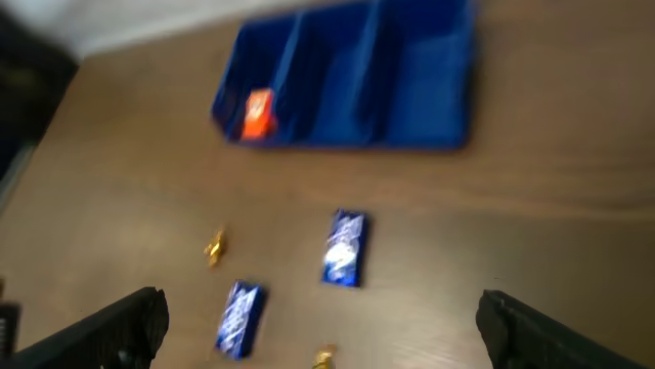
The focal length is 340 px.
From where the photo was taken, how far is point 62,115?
788 millimetres

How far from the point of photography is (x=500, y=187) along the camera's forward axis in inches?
12.36

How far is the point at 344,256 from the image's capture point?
333mm

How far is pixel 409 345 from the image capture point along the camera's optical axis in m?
0.303

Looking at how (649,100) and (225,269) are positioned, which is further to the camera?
(225,269)

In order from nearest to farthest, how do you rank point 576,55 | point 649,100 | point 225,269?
1. point 649,100
2. point 576,55
3. point 225,269

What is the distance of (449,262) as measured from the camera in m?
0.312

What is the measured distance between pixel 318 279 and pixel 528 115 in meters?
0.269

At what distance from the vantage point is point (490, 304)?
0.320ft

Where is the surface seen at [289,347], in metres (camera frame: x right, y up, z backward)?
(-0.039, -0.169, -0.352)

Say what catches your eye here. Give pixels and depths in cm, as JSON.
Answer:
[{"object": "tray", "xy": [420, 71], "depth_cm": 39.2}]

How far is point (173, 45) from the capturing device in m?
0.672

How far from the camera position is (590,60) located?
0.317 metres

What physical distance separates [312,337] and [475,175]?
9.12 inches

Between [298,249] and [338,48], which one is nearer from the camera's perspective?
[298,249]

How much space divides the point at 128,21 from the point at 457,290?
0.812m

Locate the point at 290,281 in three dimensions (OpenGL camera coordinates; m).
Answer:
(-0.040, -0.106, -0.378)

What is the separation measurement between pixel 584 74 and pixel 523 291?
213 mm
